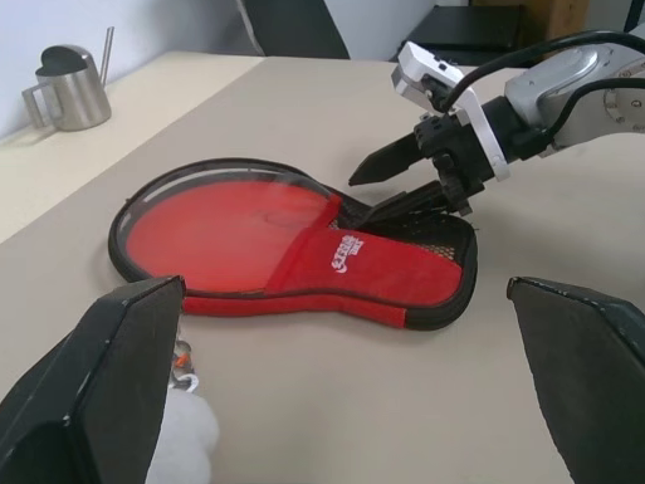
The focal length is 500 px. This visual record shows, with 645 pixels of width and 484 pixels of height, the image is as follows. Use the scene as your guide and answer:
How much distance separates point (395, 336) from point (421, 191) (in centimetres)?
11.4

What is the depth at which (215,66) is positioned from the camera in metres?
0.79

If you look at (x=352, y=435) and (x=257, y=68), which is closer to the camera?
(x=352, y=435)

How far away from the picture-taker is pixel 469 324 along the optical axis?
30.7cm

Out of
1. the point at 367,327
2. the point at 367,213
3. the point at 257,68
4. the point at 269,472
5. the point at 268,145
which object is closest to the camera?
the point at 269,472

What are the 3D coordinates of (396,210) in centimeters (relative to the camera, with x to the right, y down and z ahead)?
(5.4, -2.3, 36.7)

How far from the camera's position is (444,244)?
34.4 centimetres

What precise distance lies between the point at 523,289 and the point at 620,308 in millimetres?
26

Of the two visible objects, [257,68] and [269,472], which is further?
[257,68]

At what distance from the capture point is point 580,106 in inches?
12.45

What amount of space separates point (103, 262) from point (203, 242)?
0.275 ft

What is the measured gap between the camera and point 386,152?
415mm

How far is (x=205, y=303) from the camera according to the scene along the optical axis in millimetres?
317

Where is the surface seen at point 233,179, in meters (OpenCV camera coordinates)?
(-0.081, -0.056, 0.447)

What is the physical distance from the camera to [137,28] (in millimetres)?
792

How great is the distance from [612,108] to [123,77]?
0.71 m

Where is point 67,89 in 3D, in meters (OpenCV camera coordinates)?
(-0.313, -0.187, 0.598)

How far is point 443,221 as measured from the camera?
36.5cm

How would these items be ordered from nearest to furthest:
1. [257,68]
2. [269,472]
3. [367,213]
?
[269,472] → [367,213] → [257,68]

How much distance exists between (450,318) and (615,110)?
164 millimetres

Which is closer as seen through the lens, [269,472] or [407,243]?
[269,472]

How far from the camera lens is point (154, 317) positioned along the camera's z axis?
84 millimetres

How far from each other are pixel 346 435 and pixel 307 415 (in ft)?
0.08
